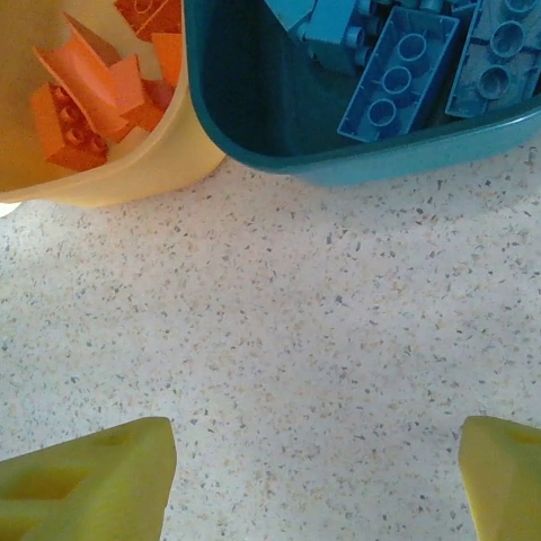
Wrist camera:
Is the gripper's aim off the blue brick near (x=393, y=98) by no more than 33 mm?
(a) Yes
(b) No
b

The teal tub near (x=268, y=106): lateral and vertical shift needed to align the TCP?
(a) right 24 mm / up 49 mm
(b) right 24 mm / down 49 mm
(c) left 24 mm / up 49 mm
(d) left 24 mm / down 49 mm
c

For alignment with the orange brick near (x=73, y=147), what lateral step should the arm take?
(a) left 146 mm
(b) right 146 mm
a

